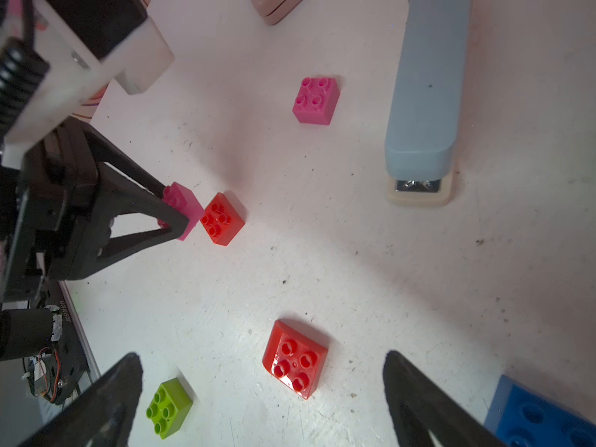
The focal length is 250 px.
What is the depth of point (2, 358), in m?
0.32
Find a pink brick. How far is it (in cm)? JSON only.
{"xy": [319, 92], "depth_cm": 22.7}
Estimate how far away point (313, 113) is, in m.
0.23
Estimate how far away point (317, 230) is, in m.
0.22
